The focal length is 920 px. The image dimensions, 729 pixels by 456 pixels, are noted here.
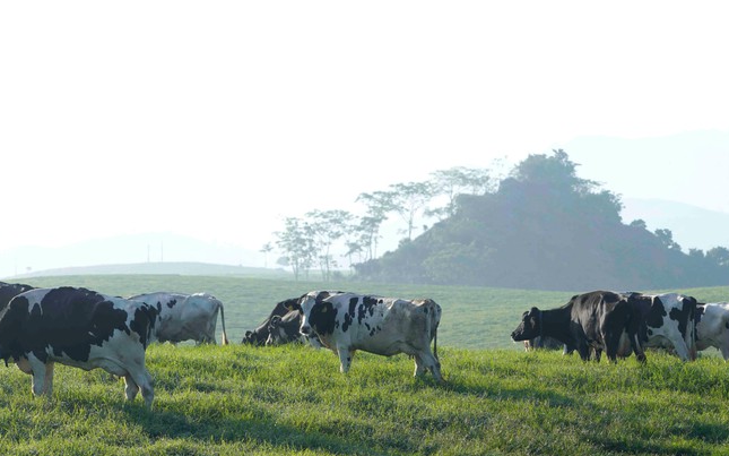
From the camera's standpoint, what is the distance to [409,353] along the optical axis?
61.3ft

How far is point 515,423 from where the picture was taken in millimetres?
14921

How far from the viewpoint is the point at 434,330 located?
1928 cm

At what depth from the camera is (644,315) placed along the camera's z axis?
2288 centimetres

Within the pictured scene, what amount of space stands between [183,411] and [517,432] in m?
5.32

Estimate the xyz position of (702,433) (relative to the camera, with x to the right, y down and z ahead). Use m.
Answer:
(5.72, 3.48, 15.47)

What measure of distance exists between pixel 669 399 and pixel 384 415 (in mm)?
5640

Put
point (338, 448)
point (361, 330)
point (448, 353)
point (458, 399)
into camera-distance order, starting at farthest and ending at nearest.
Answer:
1. point (448, 353)
2. point (361, 330)
3. point (458, 399)
4. point (338, 448)

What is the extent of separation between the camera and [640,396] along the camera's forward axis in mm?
17119

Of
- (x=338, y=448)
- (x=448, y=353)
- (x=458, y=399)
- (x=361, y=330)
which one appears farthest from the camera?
(x=448, y=353)

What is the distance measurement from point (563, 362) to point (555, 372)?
243 cm

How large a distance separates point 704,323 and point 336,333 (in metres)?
12.1

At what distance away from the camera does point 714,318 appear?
25768mm

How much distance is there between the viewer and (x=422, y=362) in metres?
18.4

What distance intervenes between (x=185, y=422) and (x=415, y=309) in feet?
19.1

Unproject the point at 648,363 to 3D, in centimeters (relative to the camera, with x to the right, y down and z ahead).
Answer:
(619, 296, 1996)

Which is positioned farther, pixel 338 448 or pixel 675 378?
pixel 675 378

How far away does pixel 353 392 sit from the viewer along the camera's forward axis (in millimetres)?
16632

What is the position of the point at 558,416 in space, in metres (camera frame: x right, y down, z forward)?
(3.26, 3.17, 15.39)

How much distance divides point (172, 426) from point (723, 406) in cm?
998

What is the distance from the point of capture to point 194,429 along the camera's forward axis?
46.2 ft

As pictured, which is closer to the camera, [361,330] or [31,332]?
[31,332]

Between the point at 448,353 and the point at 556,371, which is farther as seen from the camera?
the point at 448,353
